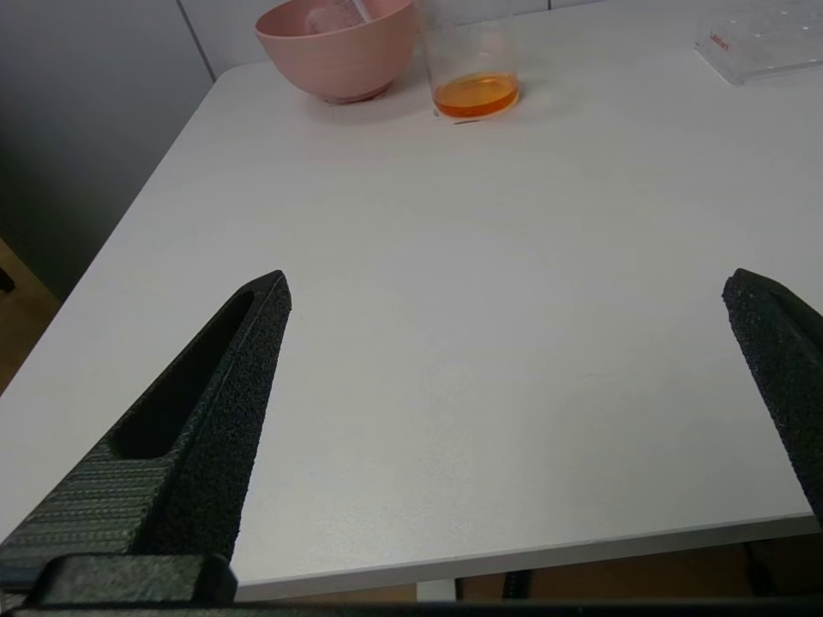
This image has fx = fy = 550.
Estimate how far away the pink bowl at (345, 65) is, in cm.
47.1
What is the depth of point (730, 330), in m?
0.266
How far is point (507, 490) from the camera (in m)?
0.229
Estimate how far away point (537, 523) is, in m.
0.218
